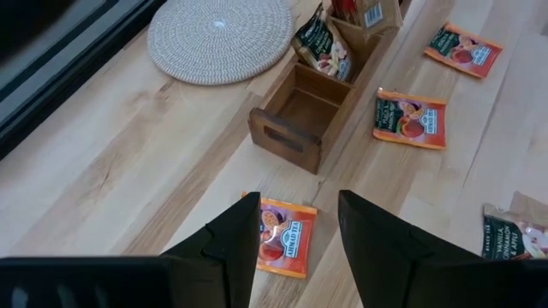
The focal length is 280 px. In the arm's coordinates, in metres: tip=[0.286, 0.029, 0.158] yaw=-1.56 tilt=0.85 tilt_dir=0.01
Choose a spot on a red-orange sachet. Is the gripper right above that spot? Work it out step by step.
Red-orange sachet: at (284, 242)
Where the gripper would land: (288, 263)
Error right in the picture ~ -0.003 m
Error up in the picture ~ 0.018 m
Picture right, in the arm's axes = (cos(yaw), sin(yaw)) = (cos(-1.56), sin(-1.56)) = (0.011, -1.000)
Picture up, in the arm's axes = (-sin(yaw), cos(yaw)) = (1.000, 0.011)
Move = error right * picture right + error up * picture up = -0.003 * (0.011, -1.000) + 0.018 * (1.000, 0.011) = (0.018, 0.003) m
New position = tip + move = (0.286, 0.029) + (0.018, 0.003) = (0.304, 0.032) m
Length of the move = sqrt(0.018**2 + 0.003**2) = 0.018 m
Lined up (within 0.02 m)? 0.018 < 0.02, so yes
